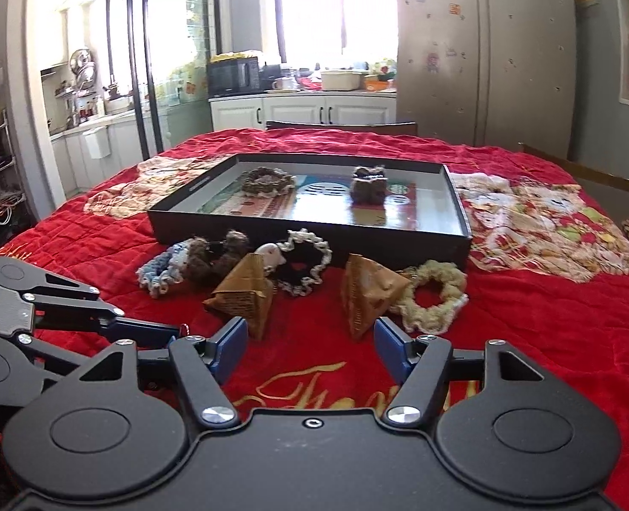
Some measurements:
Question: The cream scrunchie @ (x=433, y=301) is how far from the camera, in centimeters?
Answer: about 23.0 cm

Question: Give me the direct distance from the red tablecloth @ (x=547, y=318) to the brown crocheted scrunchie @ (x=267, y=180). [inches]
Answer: about 14.7 in

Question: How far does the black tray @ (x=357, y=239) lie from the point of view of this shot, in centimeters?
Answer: about 25.8 cm

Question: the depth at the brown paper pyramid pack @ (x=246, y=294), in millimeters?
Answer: about 204 mm

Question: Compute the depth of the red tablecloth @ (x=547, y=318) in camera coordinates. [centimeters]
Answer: about 20.0 cm

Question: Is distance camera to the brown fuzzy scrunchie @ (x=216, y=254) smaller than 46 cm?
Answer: yes

